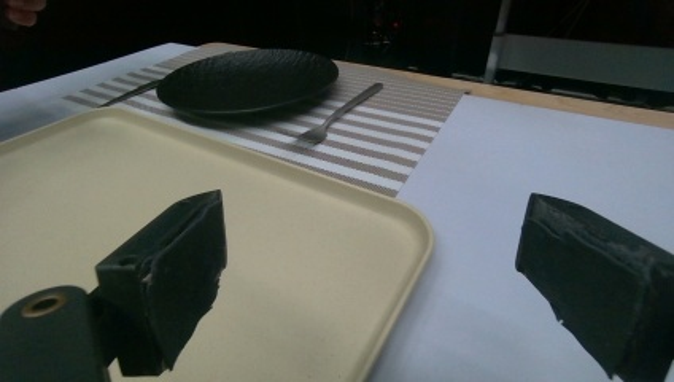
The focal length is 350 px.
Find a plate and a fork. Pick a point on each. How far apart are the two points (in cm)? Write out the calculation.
Plate: pixel (247, 81), depth ≈ 42.9 cm
Fork: pixel (315, 136), depth ≈ 32.8 cm
Difference in the image plane ≈ 12.4 cm
Depth difference = 42.9 - 32.8 = 10.1 cm
Distance = √(difference in the image plane² + depth difference²) = √(12.4² + 10.1²) = 16.0 cm
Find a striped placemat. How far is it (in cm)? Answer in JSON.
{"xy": [371, 152], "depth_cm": 30.5}
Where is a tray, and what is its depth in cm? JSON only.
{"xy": [331, 242], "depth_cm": 21.6}
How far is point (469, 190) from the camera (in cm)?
25.8
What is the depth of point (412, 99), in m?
0.390
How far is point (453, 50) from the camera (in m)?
1.578
